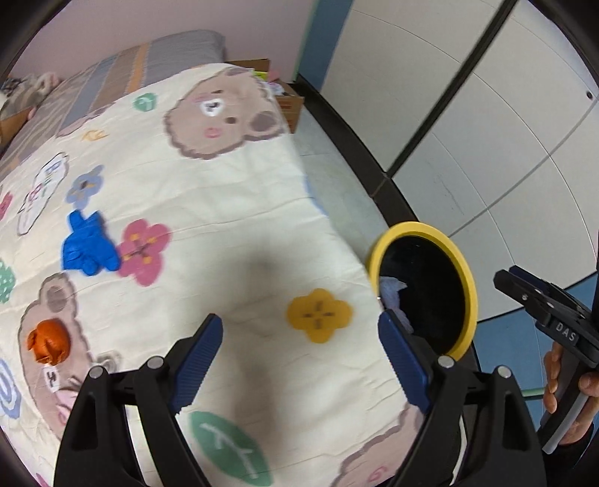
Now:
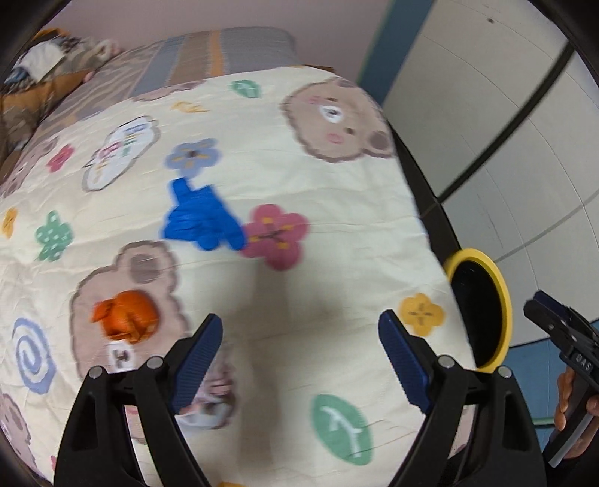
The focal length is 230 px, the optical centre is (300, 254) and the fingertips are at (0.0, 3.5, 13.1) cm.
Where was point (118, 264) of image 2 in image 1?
[40, 298]
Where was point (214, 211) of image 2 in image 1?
[88, 239]
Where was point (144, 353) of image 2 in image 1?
[64, 372]
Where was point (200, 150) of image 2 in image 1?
[90, 180]
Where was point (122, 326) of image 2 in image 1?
[43, 351]
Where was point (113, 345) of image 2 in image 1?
[46, 368]
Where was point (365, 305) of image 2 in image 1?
[237, 312]
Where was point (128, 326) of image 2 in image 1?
[46, 350]
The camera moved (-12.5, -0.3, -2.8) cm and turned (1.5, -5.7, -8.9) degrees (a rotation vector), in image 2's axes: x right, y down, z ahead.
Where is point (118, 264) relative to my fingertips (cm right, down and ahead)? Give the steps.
Match in image 1: (40, 298)
Lens distortion: too large to triangulate
Depth ≈ 21.5 cm
Right of the camera ≈ -22.1 cm
Down from the camera ≈ 1.2 cm
Offset = (right, down, depth) - fingertips = (-22.1, 1.2, 21.5) - (0.0, 3.5, 13.1) = (-22.1, -2.3, 8.4) cm
Between the fingers? no
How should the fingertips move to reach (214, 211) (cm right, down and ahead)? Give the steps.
Match in image 1: (88, 239)
Lens distortion: too large to triangulate
Depth ≈ 23.3 cm
Right of the camera ≈ -9.2 cm
Down from the camera ≈ -4.6 cm
Offset = (right, down, depth) - fingertips = (-9.2, -4.6, 23.3) - (0.0, 3.5, 13.1) = (-9.2, -8.1, 10.2) cm
Between the fingers? no
